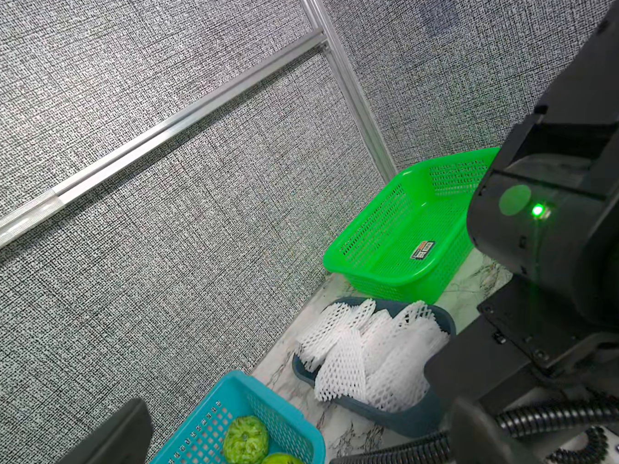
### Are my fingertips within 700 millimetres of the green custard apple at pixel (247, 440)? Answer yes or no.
Yes

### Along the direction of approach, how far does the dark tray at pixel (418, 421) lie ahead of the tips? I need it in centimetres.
16 centimetres

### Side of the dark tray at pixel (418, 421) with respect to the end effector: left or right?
Right

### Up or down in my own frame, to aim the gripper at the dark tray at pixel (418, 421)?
Down

